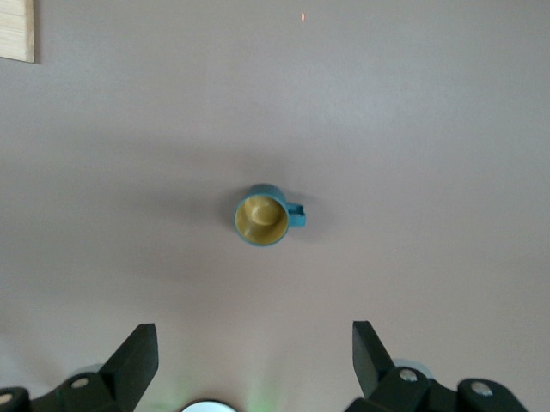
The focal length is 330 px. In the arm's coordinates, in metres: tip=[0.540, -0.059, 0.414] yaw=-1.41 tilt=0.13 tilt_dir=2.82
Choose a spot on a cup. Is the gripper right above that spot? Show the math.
Cup: pixel (262, 215)
Going straight down, the gripper lands at: (283, 185)
Gap right in the picture ~ -0.034 m
Gap up in the picture ~ -0.050 m
Picture right, in the arm's axes = (cos(yaw), sin(yaw)) = (cos(-1.41), sin(-1.41)) = (0.160, -0.987)
Picture up, in the arm's axes = (-sin(yaw), cos(yaw)) = (0.987, 0.160)
Move = gap right * picture right + gap up * picture up = -0.034 * (0.160, -0.987) + (-0.050) * (0.987, 0.160) = (-0.055, 0.026) m
Target = tip + move = (0.540, -0.059) + (-0.055, 0.026) = (0.485, -0.033) m
Distance to move = sqrt((-0.055)**2 + 0.026**2) = 0.061 m
Lined up (within 0.02 m)? 0.061 >= 0.02, so no
